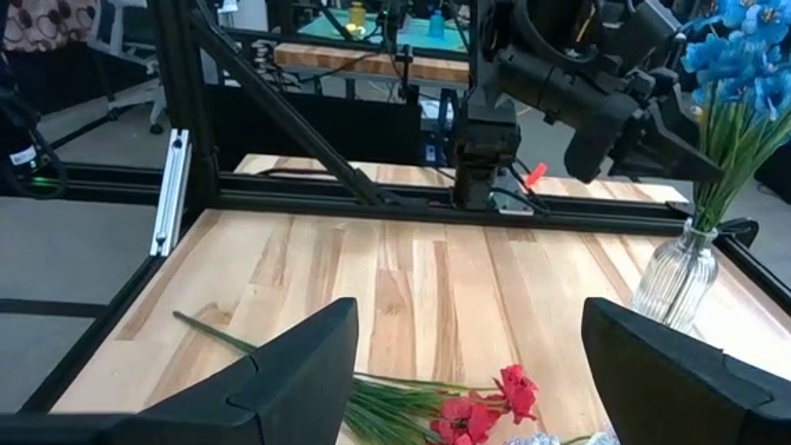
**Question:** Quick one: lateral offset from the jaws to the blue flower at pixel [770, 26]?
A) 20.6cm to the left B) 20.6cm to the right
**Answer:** B

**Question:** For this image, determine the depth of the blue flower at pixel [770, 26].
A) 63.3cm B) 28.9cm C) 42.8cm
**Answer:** B

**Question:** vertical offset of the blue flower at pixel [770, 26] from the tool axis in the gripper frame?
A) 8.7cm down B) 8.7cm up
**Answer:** B

